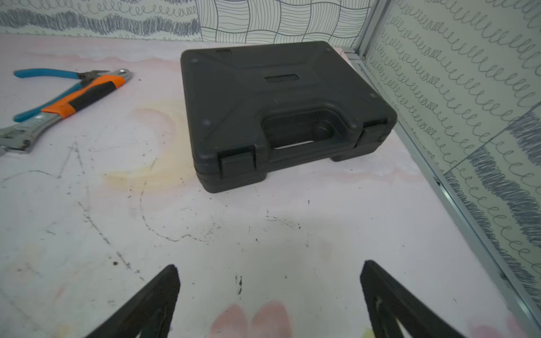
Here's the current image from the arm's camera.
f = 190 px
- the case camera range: 20.2 cm
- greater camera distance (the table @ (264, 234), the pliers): The pliers
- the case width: 22.0 cm
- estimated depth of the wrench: 25.7 cm
